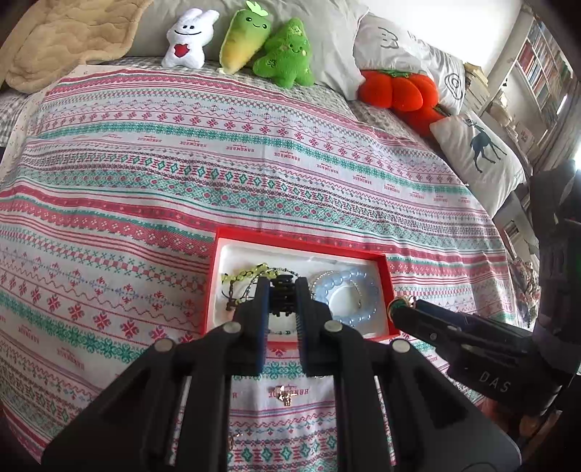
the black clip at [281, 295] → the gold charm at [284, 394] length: 0.122 m
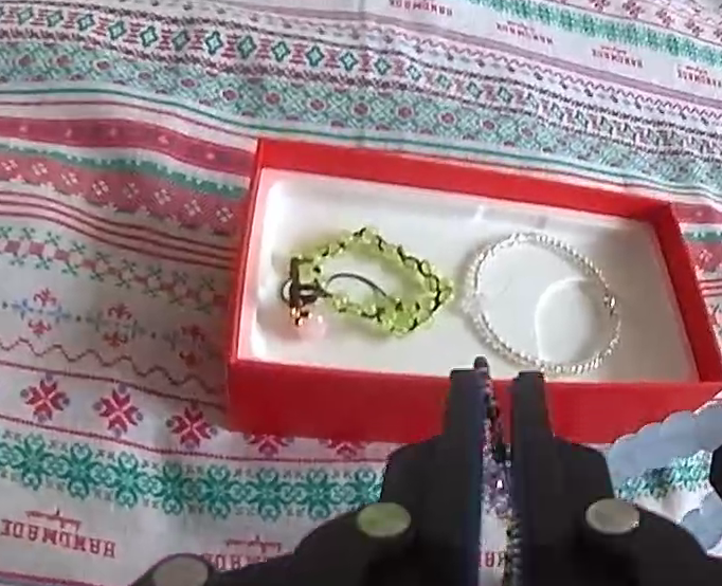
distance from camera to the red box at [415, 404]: 0.210 m
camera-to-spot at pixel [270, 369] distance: 0.187 m
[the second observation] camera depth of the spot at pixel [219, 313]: 0.253 m
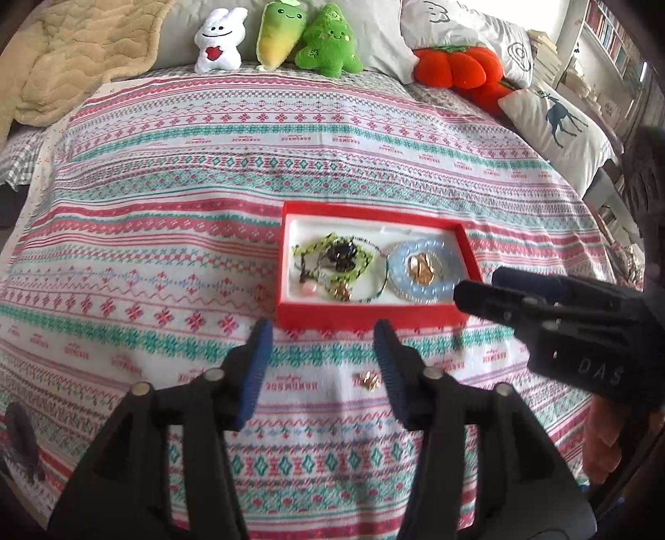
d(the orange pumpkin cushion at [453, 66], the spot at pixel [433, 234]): 0.678 m
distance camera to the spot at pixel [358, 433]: 0.164 m
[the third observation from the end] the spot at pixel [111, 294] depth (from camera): 0.150 m
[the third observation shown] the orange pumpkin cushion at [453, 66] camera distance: 0.516 m
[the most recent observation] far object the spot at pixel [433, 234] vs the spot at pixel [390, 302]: the spot at pixel [433, 234]
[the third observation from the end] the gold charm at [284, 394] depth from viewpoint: 0.165 m
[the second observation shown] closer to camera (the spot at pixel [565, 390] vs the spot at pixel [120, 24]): the spot at pixel [565, 390]
